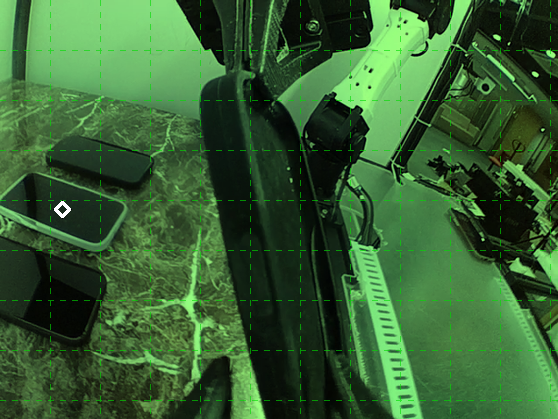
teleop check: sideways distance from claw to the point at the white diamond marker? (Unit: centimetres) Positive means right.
-23.0
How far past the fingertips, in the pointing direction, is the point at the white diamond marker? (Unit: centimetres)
18.2
